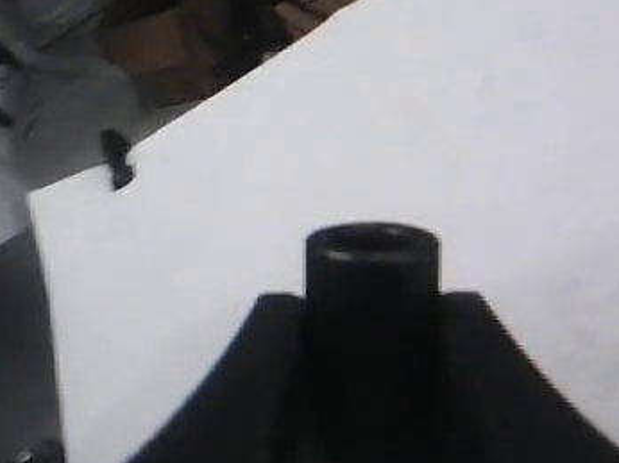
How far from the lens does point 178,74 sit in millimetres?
2150

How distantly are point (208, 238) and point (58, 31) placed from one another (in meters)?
2.51

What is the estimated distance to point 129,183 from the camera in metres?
0.74

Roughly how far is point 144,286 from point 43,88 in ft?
7.25

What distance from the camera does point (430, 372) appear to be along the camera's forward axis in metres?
0.11

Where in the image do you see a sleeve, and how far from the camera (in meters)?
(371, 358), 0.108 meters

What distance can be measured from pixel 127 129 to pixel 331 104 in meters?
1.69

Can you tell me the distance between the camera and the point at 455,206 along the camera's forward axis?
53.7 centimetres

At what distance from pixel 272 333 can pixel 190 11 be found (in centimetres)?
203.2

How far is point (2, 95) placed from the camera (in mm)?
2801

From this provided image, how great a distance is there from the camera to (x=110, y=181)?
752mm

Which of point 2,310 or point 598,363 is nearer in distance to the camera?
point 598,363

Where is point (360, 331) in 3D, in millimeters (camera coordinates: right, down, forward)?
(6, 12, 107)

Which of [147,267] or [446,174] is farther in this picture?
[147,267]

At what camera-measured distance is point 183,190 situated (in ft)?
2.28

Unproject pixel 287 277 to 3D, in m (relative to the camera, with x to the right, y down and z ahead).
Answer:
(-0.014, 0.029, 0.573)

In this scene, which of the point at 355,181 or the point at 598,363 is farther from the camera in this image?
the point at 355,181

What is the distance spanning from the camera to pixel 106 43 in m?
2.16
